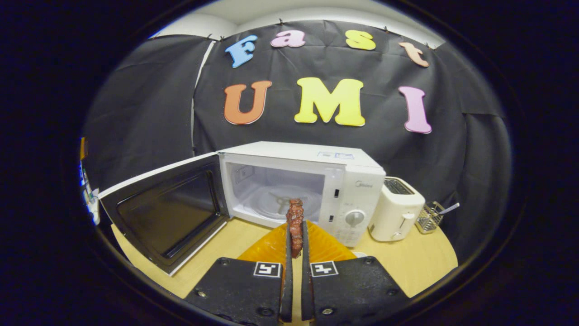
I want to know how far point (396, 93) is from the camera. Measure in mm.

The depth is 521 mm.

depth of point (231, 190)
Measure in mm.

The camera is 404 mm from point (231, 190).

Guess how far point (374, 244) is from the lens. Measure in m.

Roughly 0.314 m from the viewpoint.

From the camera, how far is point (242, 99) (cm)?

About 72.9 cm.

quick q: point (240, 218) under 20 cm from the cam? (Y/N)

N.

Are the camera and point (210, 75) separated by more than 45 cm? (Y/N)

Y.

